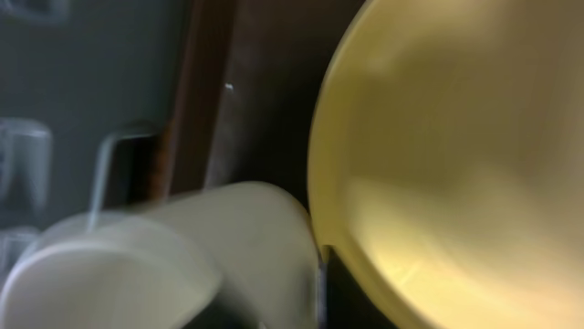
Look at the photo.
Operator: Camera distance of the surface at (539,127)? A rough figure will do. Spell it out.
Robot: Ten centimetres.
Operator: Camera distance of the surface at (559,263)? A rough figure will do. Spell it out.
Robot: Eleven centimetres.
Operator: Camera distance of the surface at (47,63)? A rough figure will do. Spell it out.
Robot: Ten centimetres.
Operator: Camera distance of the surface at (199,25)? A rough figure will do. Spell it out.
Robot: Fifteen centimetres.
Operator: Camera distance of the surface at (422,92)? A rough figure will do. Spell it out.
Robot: Eleven centimetres.
